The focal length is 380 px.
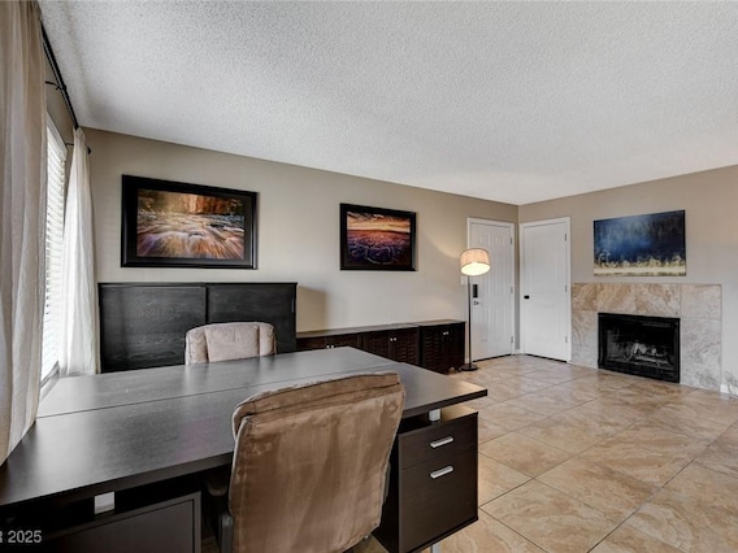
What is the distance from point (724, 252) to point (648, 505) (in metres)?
3.51

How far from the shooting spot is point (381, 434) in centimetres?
126

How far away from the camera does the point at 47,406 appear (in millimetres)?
1546

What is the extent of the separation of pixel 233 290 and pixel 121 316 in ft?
2.76

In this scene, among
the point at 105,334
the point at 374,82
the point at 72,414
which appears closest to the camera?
the point at 72,414

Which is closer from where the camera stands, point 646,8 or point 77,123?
point 646,8

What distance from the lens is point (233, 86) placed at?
8.26ft

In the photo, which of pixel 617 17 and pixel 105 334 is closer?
pixel 617 17

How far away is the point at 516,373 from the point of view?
16.5 ft

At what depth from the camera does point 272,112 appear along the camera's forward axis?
114 inches

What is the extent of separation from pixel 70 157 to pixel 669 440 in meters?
5.05

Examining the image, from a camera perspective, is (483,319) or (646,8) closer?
(646,8)

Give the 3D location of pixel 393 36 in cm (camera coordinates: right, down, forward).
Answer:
(13, -124, 198)

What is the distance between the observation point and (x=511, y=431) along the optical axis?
3.14m

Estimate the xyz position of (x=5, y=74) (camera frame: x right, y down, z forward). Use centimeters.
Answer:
(-112, -62, 123)

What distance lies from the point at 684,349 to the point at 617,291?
0.99 metres

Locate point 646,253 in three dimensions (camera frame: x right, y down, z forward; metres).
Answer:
(3.55, -0.29, 4.74)

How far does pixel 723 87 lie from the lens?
2.37 meters

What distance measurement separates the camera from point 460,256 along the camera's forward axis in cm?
549

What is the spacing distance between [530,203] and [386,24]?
4.96m

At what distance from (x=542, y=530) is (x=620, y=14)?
101 inches

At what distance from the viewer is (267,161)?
407cm

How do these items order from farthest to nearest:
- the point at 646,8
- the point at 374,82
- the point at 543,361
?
the point at 543,361 > the point at 374,82 > the point at 646,8
